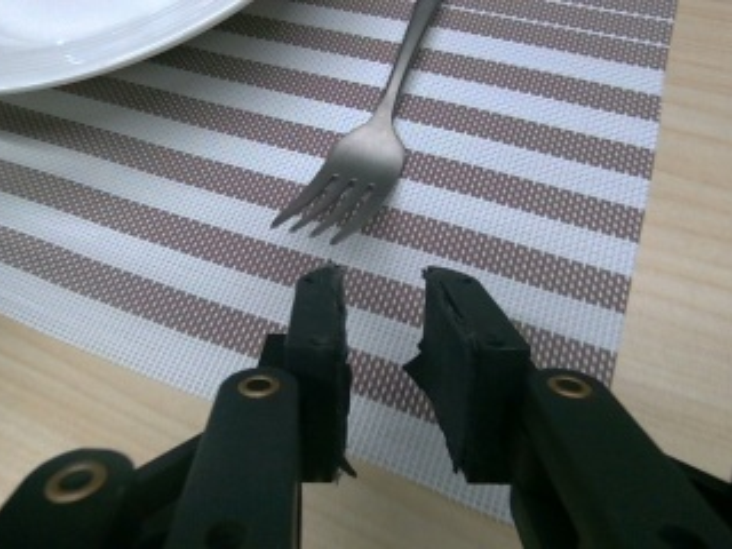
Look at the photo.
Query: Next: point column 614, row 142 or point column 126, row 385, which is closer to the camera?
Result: That's point column 126, row 385.
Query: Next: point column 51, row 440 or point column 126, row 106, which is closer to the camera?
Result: That's point column 51, row 440.
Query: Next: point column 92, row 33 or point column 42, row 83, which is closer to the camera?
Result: That's point column 42, row 83.
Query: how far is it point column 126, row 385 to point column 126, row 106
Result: Estimated: 0.103 m.
